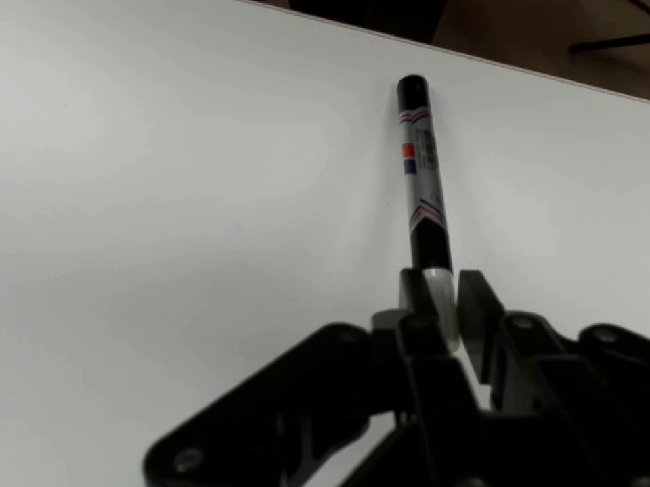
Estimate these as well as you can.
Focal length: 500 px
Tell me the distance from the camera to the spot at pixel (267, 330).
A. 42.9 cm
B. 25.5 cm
B.
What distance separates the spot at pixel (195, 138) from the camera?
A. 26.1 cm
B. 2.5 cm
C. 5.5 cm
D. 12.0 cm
A.
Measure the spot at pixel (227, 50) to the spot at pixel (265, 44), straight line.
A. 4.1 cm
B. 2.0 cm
B.
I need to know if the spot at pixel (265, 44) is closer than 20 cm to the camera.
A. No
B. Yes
A.
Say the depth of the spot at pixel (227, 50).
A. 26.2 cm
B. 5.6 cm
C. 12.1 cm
A.
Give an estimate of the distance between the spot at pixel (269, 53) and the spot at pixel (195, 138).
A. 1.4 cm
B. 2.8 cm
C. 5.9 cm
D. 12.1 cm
C.
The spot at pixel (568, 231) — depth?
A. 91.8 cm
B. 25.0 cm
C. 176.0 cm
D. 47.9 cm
B.
